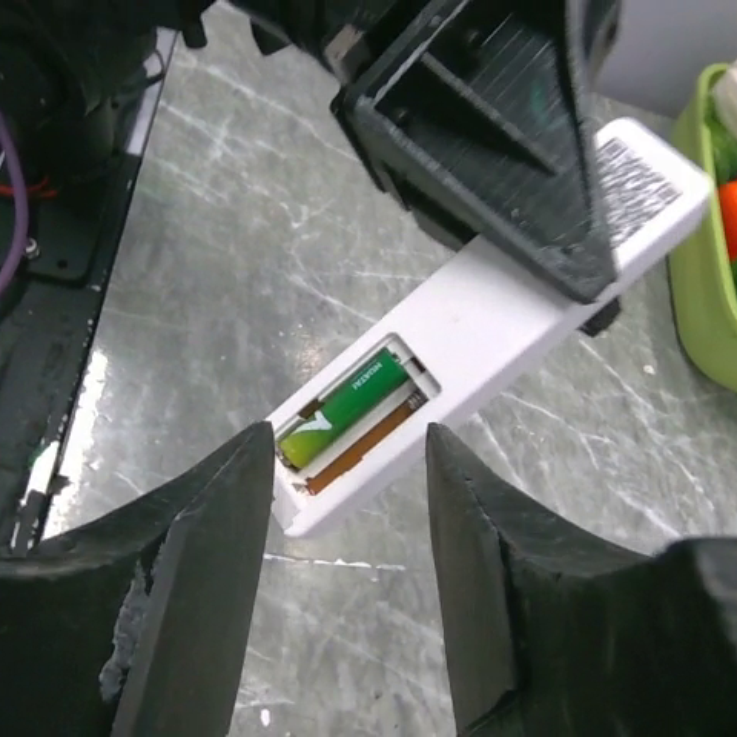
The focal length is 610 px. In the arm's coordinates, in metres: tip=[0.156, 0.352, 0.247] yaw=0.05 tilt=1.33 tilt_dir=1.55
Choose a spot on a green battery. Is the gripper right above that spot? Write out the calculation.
Green battery: at (383, 375)
Spot straight below the gripper: (324, 466)
Error right in the image ≈ 0.013 m
Error up in the image ≈ 0.024 m
Image right, in the arm's axes = (cos(yaw), sin(yaw)) = (cos(0.05), sin(0.05)) = (0.999, 0.050)
Image up, in the arm's axes = (-sin(yaw), cos(yaw)) = (-0.050, 0.999)
Move = error right × image right + error up × image up = 0.013 × (0.999, 0.050) + 0.024 × (-0.050, 0.999) = (0.012, 0.025) m
Target = tip + move = (0.156, 0.352) + (0.012, 0.025) = (0.168, 0.377) m
Length of the move = √(0.012² + 0.025²) = 0.028 m
Lined up (within 0.02 m)? 0.028 ≥ 0.02, so no
